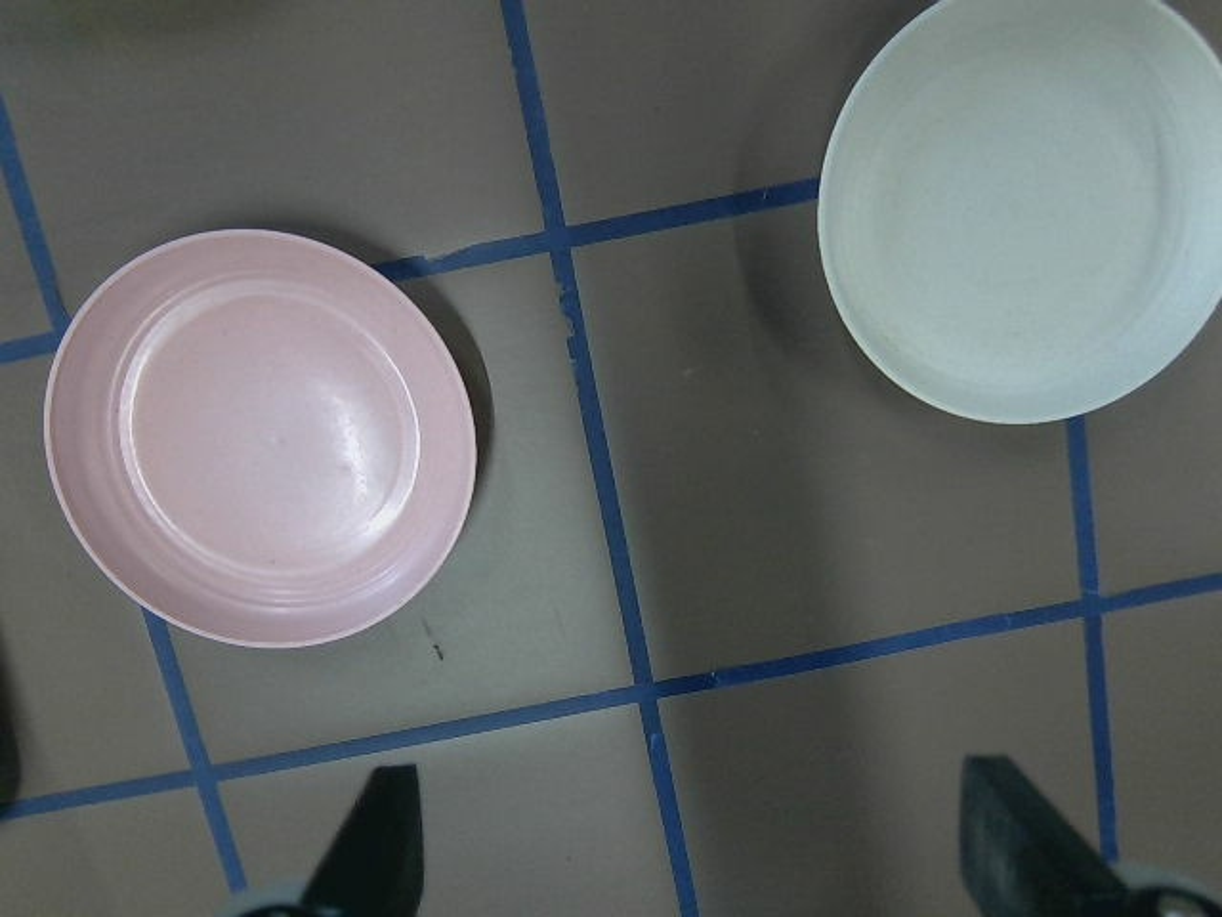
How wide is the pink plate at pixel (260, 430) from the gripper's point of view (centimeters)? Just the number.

20.3

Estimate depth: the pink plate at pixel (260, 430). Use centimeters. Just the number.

44.3

